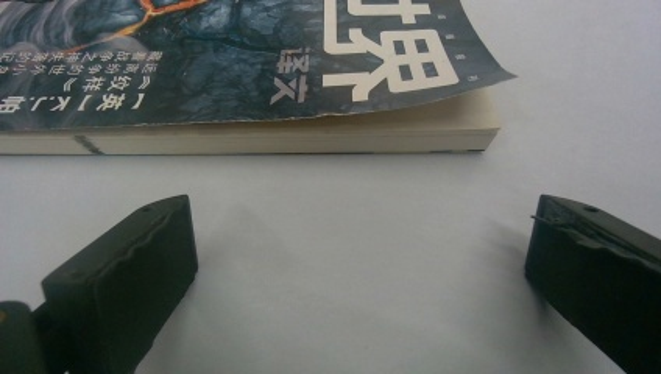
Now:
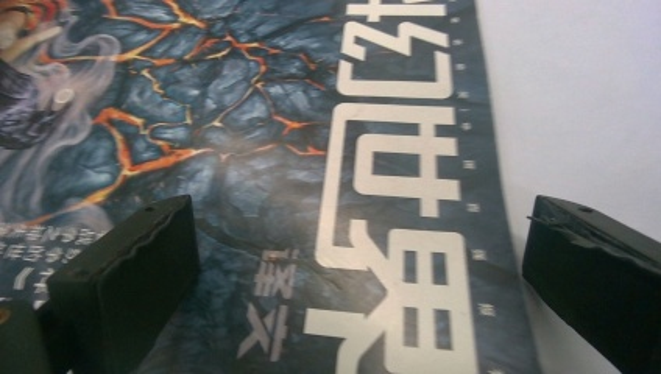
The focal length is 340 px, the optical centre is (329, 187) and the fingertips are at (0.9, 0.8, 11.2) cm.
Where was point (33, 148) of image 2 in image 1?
[54, 2]
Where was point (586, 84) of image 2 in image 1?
out of view
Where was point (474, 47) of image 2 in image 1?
out of view
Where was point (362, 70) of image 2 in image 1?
out of view
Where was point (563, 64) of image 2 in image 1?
out of view
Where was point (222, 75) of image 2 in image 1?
out of view
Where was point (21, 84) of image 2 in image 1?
out of view
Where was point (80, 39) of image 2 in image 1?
out of view
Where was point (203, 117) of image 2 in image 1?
out of view
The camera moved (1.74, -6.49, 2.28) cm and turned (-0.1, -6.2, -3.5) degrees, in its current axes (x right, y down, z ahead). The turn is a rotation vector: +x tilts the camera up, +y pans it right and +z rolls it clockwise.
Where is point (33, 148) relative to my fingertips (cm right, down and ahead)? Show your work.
Match in image 1: (54, 2)
Lens distortion: small
Corrected for the turn = (54, 2) rotated by (0.1, 6.2, 3.5) degrees = (120, 1)
Disparity in y = 1 − 148 = -147 px
Pixels from centre = 1 − 187 = -186 px
Depth = (focal length × move down − pixels from centre × move ahead) ÷ disparity = (340 × (-6.49) − (-186) × 2.28) ÷ (-147) = (-2206.6 − (-424.08)) ÷ (-147) = -1782.52 ÷ (-147) = 12.1 cm
Right of the camera = (x − centre x) × depth ÷ focal length = (33 − 329) × 12.1 ÷ 340 = -10.5 cm
Down from the camera = (y − centre y) × depth ÷ focal length = (148 − 187) × 12.1 ÷ 340 = -1.4 cm
Offset = (right, down, depth) − fingertips = (-10.5, -1.4, 12.1) − (0.9, 0.8, 11.2) = (-11.4, -2.2, 0.9) cm
Would the fingertips close on that exact spot? no
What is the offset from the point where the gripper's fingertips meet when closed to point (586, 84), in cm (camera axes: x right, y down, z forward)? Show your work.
Match in image 1: out of view, so can't triangulate
Depth by eye ≈ 12.6 cm
Right of the camera ≈ 9.7 cm
Down from the camera ≈ -3.9 cm
Offset = (right, down, depth) − fingertips = (9.7, -3.9, 12.6) − (0.9, 0.8, 11.2) = (8.8, -4.7, 1.4) cm
Would the fingertips close on that exact spot? no
